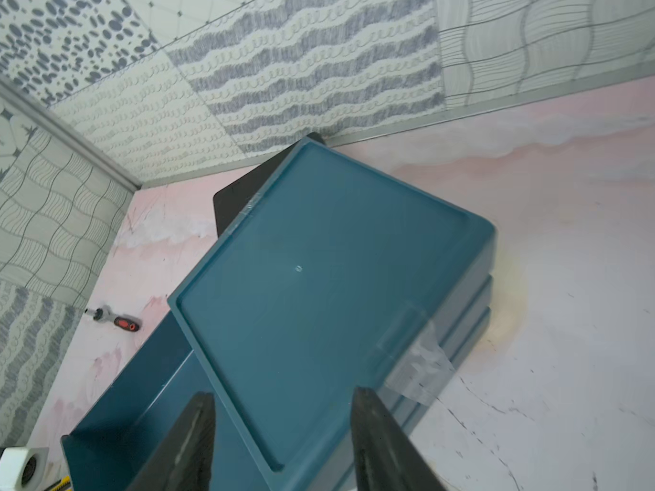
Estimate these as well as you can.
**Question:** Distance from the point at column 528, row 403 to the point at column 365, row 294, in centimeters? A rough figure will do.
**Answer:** 25 centimeters

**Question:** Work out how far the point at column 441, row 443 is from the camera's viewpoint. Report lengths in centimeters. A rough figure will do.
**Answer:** 37 centimeters

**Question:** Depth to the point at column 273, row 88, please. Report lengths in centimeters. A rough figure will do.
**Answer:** 55 centimeters

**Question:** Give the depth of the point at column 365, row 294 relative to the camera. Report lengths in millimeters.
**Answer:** 222 millimeters

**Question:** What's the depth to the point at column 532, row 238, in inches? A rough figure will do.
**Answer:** 17 inches

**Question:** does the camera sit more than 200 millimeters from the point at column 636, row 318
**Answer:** Yes

